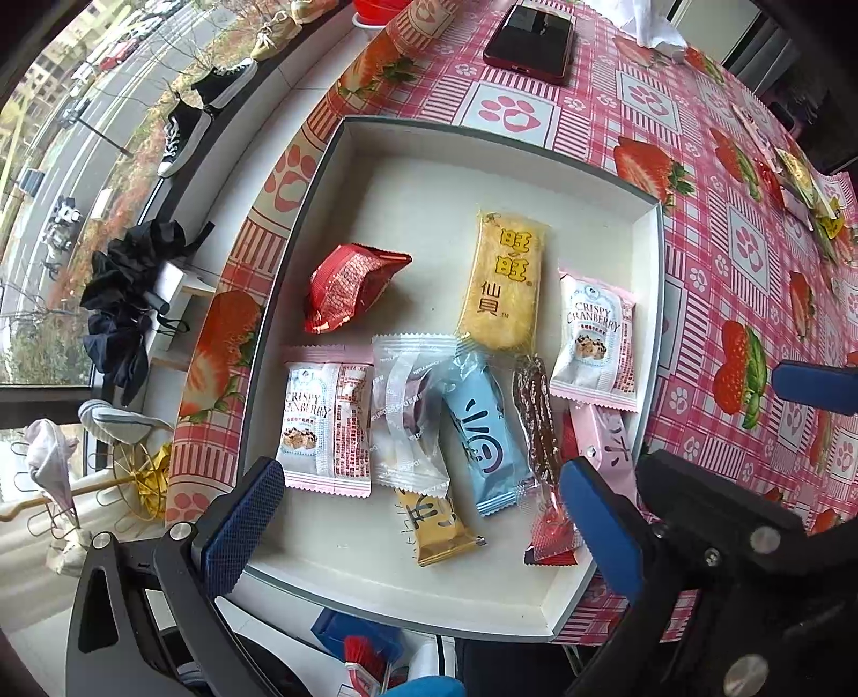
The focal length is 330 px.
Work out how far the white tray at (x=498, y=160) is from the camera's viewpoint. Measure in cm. Approximately 17.0 centimeters.
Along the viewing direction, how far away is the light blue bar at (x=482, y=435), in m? Approximately 0.160 meters.
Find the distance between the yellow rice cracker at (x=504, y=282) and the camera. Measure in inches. Approximately 6.3 inches.
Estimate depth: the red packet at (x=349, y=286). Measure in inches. Approximately 6.1 inches.
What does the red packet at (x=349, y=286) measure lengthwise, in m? Approximately 0.057 meters.
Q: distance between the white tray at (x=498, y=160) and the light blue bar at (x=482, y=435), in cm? Approximately 16.1 centimeters.
